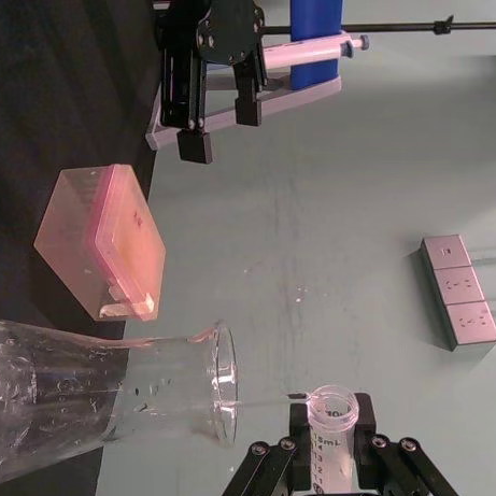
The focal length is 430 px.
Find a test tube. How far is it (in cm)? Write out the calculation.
Location: (332, 406)
Opposite edges: (311, 439), (353, 439)
Size in pixels = 353 - 311 = 42 px
Actual size ≈ 1.4 cm
Distance = focal length × actual size / size in pixels = 430 × 1.4 / 42 = 14.3 cm
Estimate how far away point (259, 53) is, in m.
0.292
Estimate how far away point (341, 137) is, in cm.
117.6
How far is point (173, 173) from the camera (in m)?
1.079
